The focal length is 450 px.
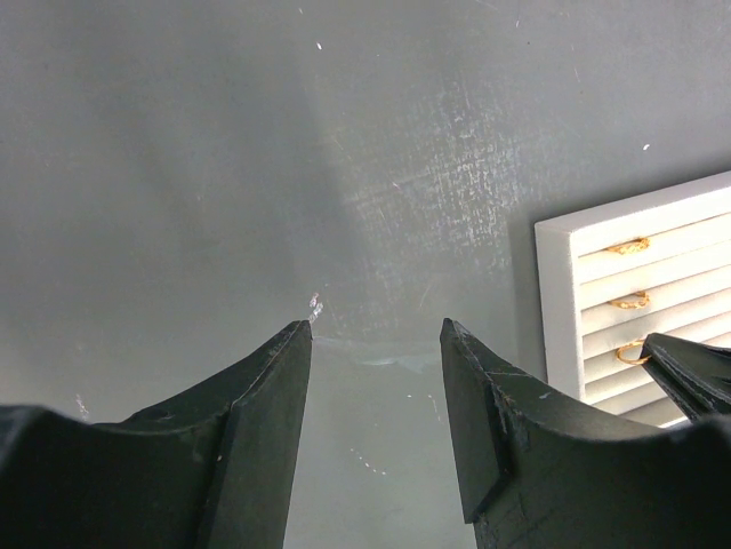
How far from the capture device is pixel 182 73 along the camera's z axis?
178 mm

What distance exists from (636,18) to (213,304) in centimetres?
25.1

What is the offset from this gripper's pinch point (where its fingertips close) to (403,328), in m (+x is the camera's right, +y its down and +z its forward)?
(0.016, 0.009, 0.083)

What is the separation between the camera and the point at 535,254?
0.795 feet

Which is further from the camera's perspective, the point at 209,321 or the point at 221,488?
the point at 209,321

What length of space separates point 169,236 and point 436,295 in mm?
131

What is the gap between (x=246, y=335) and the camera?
21.3 centimetres

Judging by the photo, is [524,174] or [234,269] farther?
[524,174]

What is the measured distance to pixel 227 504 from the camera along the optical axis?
0.229 feet

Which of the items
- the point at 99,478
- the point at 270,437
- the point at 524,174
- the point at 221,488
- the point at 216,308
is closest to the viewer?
the point at 99,478

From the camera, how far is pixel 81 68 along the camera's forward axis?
169mm

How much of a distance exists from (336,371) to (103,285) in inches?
4.49

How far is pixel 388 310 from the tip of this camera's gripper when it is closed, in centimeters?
7.9

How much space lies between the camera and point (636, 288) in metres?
0.25

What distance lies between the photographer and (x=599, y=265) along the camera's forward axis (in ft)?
0.77

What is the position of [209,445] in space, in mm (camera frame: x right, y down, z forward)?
(-23, 24, 63)

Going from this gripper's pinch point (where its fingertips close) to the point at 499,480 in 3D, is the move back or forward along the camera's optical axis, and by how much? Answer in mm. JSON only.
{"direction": "back", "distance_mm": 71}

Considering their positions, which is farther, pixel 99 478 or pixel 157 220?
pixel 157 220

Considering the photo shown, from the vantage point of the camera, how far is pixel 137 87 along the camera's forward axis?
0.18 meters

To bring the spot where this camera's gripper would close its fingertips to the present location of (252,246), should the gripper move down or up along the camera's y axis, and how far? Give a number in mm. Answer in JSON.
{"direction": "up", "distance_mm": 32}

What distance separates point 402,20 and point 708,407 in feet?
0.73

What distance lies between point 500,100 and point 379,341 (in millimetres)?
133

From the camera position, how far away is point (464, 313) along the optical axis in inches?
9.43

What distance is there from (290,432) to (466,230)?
0.477 feet

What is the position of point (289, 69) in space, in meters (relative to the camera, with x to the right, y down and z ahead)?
(-0.035, -0.087, 0.188)

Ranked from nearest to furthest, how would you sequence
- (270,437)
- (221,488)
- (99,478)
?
1. (99,478)
2. (221,488)
3. (270,437)

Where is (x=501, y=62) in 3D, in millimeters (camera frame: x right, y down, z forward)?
(62, -101, 210)
